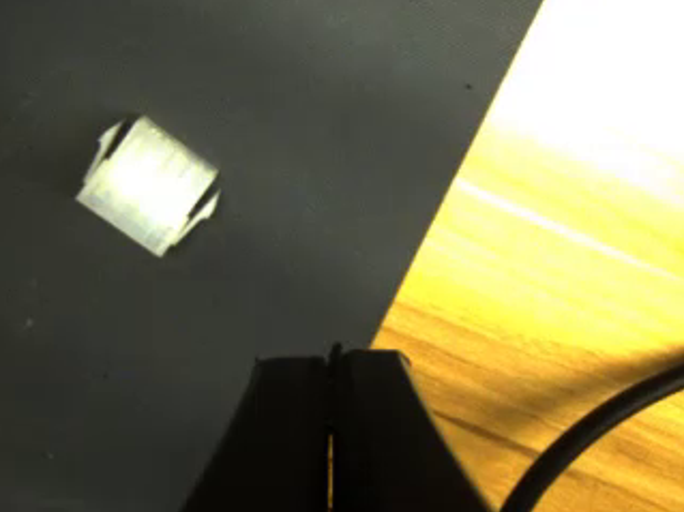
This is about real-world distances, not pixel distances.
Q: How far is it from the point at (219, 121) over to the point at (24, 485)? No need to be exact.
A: Close to 4 inches.
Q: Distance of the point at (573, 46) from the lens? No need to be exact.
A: 11 inches or so.
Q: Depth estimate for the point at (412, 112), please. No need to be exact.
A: It's about 11 inches away.
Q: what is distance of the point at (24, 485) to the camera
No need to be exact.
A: 11 inches or so.
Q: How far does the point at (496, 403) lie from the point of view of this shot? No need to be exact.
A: Maybe 11 inches.
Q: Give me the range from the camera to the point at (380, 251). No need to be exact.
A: That's 11 inches.
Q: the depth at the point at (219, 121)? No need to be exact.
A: About 11 inches.
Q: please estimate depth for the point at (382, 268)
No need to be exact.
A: Around 11 inches.
